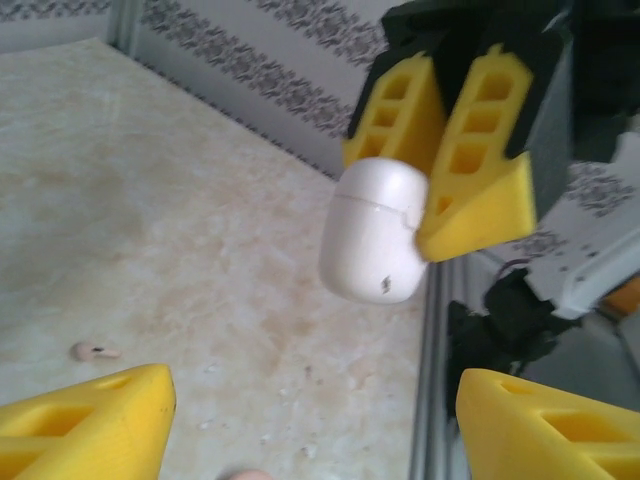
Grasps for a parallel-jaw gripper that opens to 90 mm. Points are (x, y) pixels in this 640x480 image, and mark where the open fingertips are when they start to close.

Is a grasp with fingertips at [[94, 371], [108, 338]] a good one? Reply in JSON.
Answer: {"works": true}

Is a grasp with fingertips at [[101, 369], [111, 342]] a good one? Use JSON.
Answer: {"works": true}

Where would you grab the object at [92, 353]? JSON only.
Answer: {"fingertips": [[88, 372], [105, 336]]}

